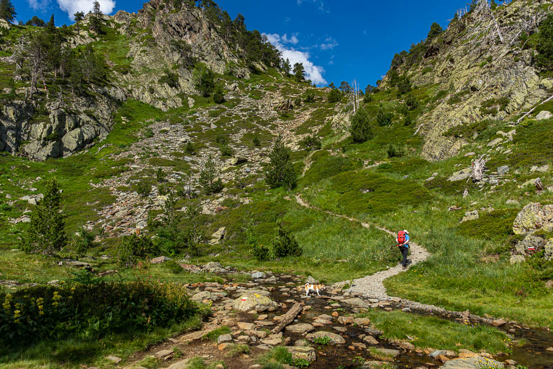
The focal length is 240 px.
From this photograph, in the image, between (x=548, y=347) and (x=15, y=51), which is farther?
(x=15, y=51)

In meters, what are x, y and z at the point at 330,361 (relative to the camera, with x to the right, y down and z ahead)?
(1.28, 4.17, 5.68)

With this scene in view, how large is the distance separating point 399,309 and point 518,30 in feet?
180

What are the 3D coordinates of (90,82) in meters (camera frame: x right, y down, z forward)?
(-54.25, -29.86, 70.50)

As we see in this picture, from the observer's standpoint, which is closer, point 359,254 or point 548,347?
point 548,347

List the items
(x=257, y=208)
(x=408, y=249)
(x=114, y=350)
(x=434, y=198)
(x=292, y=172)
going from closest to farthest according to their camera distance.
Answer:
(x=114, y=350) < (x=408, y=249) < (x=434, y=198) < (x=257, y=208) < (x=292, y=172)

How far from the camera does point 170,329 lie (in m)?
7.21

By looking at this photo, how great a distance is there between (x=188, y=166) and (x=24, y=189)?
2435 centimetres

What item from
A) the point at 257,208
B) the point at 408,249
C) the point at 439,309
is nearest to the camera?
the point at 439,309

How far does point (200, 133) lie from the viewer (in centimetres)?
6638

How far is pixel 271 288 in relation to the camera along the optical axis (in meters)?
12.5

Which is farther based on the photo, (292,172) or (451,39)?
(451,39)

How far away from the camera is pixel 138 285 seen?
8.10 meters

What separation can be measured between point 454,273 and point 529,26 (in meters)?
51.2

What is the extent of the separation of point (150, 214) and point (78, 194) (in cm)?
1803

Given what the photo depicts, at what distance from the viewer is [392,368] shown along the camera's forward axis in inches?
206

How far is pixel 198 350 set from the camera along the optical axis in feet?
20.4

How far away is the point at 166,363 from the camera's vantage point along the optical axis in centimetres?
556

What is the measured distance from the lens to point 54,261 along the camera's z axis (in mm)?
14359

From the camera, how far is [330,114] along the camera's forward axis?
242 feet

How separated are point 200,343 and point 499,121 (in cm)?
3871

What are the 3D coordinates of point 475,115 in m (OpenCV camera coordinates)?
(26.38, -9.09, 32.06)

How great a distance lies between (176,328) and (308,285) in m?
6.45
